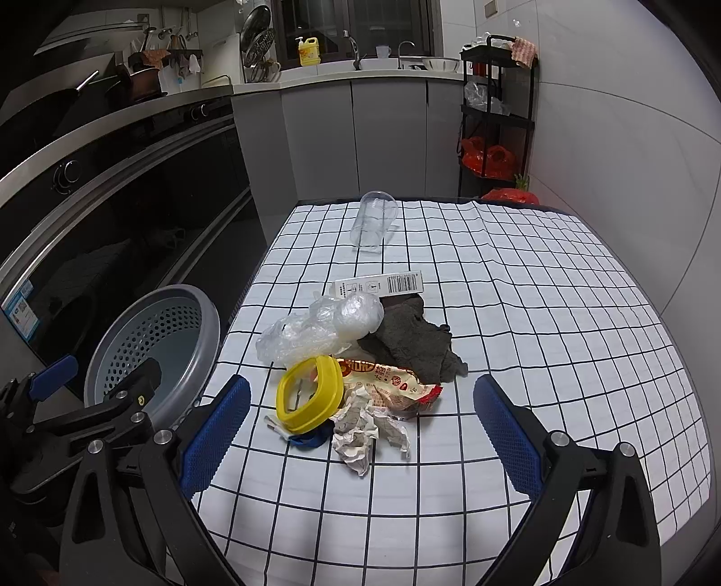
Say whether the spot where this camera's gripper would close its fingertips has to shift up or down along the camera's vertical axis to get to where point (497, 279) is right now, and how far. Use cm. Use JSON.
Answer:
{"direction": "up", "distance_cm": 7.7}

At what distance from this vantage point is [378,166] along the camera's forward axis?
129.6 centimetres

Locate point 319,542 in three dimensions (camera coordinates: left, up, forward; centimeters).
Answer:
(3.5, -18.9, 16.2)

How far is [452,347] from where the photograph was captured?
0.29m

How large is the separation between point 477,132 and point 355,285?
125.7cm

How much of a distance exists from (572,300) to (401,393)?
0.31 meters

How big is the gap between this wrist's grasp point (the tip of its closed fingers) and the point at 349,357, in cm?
15.4

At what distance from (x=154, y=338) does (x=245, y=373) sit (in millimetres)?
277

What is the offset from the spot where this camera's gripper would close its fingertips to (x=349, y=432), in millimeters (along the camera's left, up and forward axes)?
(11, -62, 75)

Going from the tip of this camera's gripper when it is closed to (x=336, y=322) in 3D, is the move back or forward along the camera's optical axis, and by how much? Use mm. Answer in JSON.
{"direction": "forward", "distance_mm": 118}

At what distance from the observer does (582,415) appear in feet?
0.68

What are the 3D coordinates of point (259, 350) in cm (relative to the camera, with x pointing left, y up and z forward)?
(11.2, -4.6, 28.6)

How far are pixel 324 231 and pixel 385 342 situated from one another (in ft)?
0.99

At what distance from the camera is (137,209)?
41.6 centimetres

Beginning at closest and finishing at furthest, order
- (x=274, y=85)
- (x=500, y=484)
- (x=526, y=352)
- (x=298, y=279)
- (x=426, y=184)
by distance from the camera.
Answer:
(x=500, y=484) < (x=526, y=352) < (x=298, y=279) < (x=274, y=85) < (x=426, y=184)

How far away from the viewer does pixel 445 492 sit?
187 mm

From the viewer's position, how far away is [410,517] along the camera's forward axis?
17.5cm

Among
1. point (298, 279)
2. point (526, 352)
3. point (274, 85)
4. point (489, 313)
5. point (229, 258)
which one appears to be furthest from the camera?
point (274, 85)

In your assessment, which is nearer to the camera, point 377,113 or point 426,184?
point 377,113

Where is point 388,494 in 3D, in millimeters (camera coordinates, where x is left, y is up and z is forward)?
(-22, -155, 191)

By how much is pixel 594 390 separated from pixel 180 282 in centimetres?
82.6

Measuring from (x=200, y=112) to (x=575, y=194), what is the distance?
1107 mm

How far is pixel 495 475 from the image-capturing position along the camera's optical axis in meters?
0.19

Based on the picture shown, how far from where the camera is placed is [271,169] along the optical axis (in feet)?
3.52

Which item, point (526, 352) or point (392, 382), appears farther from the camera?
point (526, 352)

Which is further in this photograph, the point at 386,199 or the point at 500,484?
the point at 386,199

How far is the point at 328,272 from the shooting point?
404 mm
